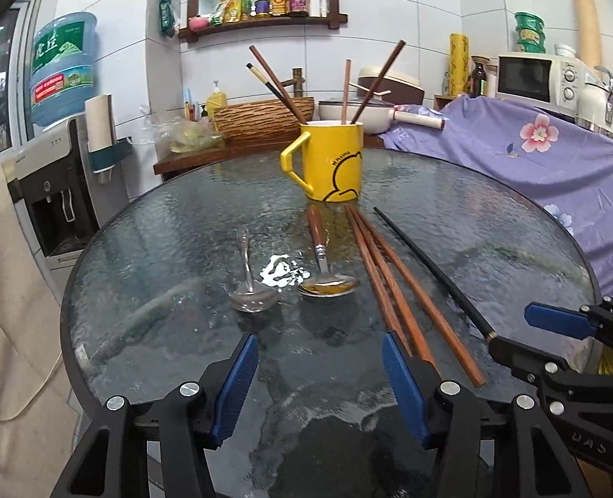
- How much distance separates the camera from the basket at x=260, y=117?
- 81 centimeters
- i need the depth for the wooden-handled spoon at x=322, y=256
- 24 centimeters
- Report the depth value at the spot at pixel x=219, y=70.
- 103 centimeters
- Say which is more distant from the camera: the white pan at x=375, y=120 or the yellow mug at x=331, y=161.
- the white pan
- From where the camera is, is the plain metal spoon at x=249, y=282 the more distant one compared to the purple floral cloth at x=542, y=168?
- no
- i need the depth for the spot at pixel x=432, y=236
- 27 centimeters
